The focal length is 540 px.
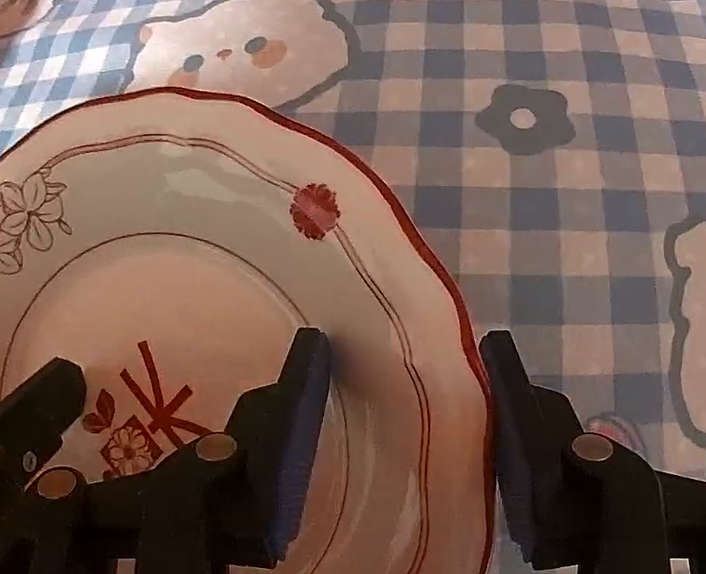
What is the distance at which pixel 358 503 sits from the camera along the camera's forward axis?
0.352ft

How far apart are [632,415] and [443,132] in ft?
0.345

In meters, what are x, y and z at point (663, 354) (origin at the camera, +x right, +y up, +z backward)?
(0.086, -0.022, -0.131)

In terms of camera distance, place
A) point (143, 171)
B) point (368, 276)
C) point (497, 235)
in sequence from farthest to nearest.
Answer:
point (497, 235), point (143, 171), point (368, 276)

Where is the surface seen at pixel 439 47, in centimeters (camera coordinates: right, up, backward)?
(3.1, 8.7, -17.9)

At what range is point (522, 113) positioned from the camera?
0.164m

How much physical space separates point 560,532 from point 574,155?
0.409 ft

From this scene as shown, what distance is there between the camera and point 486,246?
15.1 centimetres

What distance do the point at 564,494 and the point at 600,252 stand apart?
9.3 centimetres

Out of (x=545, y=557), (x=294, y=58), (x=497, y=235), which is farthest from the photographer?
(x=294, y=58)

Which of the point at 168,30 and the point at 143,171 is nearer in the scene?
the point at 143,171

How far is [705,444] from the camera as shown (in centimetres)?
12.0

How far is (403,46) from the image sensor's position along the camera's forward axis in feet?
0.596

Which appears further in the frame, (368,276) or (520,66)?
(520,66)

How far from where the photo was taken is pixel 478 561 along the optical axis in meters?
0.086

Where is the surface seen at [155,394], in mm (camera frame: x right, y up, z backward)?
(-52, -30, -134)

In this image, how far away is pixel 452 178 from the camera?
0.161 m

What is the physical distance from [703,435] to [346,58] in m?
0.173

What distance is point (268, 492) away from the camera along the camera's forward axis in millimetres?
75

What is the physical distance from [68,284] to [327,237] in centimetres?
8.5

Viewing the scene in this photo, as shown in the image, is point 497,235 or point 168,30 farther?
point 168,30

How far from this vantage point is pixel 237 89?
189 millimetres

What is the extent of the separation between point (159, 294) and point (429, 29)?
0.135m
